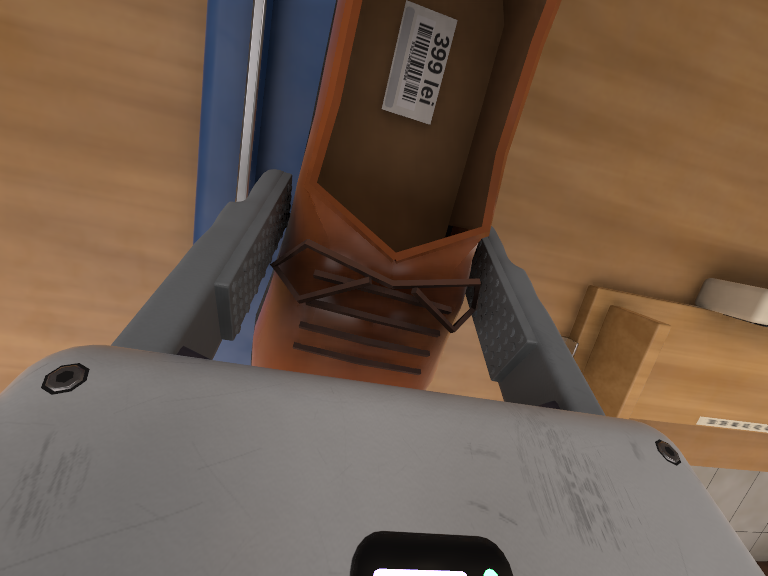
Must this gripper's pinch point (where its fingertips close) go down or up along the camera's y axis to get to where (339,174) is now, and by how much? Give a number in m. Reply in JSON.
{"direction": "up", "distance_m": 0.019}

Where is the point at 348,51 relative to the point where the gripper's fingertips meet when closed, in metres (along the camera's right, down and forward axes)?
(-0.009, -0.030, -0.059)

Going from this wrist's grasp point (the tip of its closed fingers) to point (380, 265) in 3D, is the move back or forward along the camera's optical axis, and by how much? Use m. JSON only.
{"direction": "back", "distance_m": 0.052}

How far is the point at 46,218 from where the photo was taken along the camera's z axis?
256mm

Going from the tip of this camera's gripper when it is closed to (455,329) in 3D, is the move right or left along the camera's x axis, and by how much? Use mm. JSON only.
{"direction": "right", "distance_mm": 24}

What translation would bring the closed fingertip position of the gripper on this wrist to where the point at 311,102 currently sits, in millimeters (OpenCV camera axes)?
(-48, -91, 63)

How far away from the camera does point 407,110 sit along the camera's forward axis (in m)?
0.131

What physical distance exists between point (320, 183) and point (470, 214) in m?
0.070

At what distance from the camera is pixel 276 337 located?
116mm

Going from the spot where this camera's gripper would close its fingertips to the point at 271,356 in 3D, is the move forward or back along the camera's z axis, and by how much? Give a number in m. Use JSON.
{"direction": "back", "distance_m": 0.020}

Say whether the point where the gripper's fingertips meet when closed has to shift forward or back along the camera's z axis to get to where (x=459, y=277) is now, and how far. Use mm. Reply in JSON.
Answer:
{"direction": "back", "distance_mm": 42}

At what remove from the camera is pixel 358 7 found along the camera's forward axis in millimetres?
80

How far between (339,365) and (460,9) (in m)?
0.151

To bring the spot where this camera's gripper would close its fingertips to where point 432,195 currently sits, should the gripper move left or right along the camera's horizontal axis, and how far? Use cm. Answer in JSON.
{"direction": "right", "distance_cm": 2.5}

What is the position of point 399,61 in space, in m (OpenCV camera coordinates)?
(0.006, -0.093, 0.126)

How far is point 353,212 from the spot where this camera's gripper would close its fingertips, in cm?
1.6

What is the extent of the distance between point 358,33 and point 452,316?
118 millimetres

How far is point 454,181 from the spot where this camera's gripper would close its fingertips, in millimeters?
39

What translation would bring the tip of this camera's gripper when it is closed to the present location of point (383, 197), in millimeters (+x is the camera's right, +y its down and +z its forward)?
(1, -10, 5)

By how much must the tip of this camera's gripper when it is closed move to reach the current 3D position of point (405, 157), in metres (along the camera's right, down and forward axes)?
(0.011, -0.026, -0.003)
